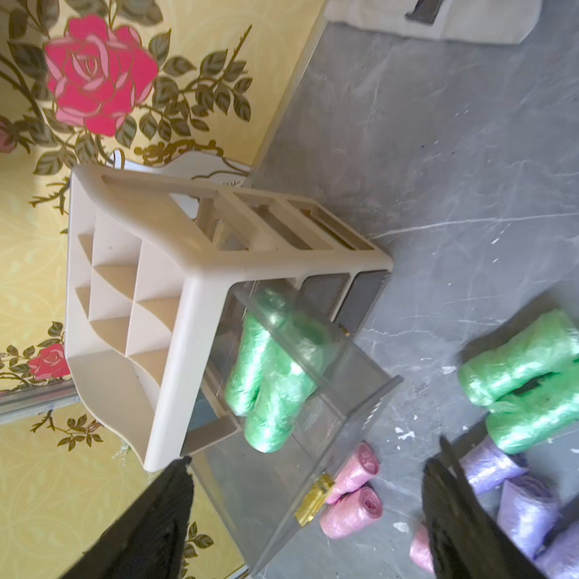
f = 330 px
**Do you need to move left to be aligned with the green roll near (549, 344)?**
No.

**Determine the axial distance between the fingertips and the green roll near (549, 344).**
Around 15.4 cm to go.

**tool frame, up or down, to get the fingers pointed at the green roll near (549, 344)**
It's down.

